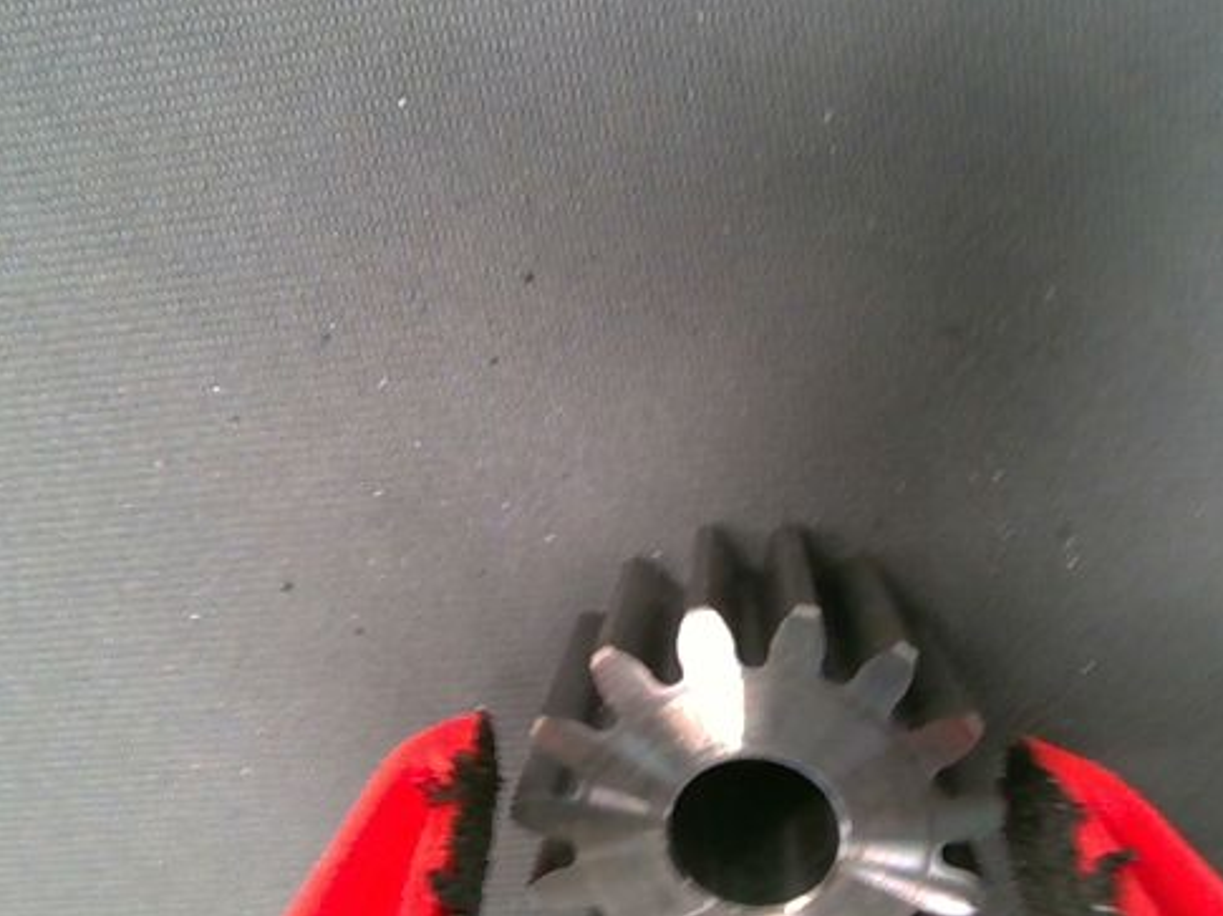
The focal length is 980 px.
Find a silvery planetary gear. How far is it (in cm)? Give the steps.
Position in the image: (757, 823)
Endpoints: (553, 691), (981, 888)
Apparent size = sqrt((981 - 553)^2 + (888 - 691)^2) = 471 px
Actual size ≈ 4.1 cm
Depth = focal length * actual size / apparent size = 980 * 4.1 / 471 = 8.5 cm
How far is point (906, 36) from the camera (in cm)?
8.9
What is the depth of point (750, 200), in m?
0.094
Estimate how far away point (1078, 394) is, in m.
0.098
